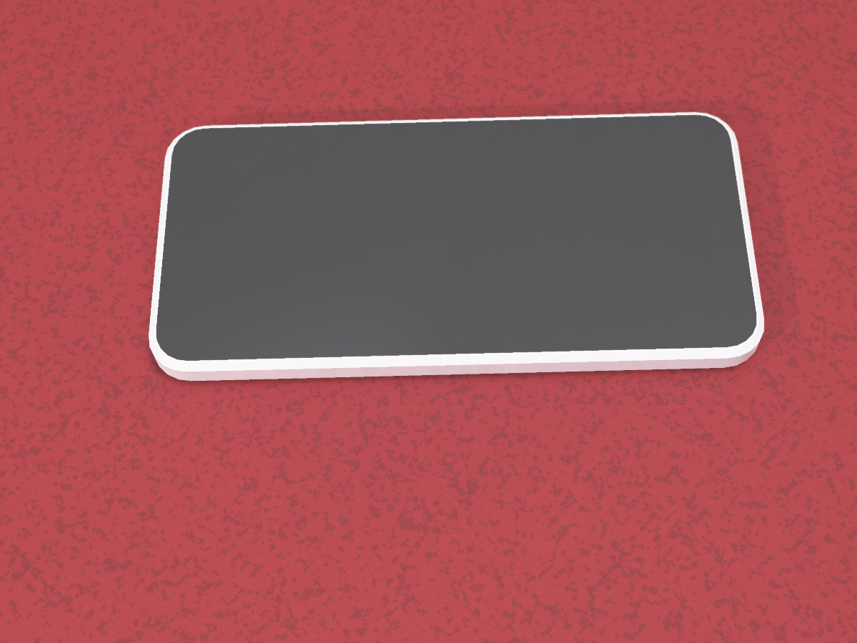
Let me check the distance from the spot at pixel (645,318) to the spot at pixel (189,106). Measure in inches. Answer in a sentence.

It's about 5.2 inches.

What depth does the camera see the phone at (454,248) at? Measure in inches. Tell me briefly.

About 12.3 inches from the camera.

How long would a straight line from the spot at pixel (422,168) to the phone at (454,248) be? Measure in inches. Tell me briefly.

Looks like 0.9 inches.

Straight-line distance, the spot at pixel (488,47) to the spot at pixel (453,296)? Measure in inches. Tell me briefly.

Estimated: 3.2 inches.

Based on this photo, what's the distance between the spot at pixel (271,158) and the spot at pixel (406,558)? Measure in inches. Tell me briefly.

About 4.2 inches apart.

At what distance from the camera does the spot at pixel (406,558) appear? Measure in inches. Tell me briefly.

Looks like 11.3 inches.

camera to the spot at pixel (645,318) distance pls
Measure in inches. Answer in a sentence.

It's about 12.0 inches away.

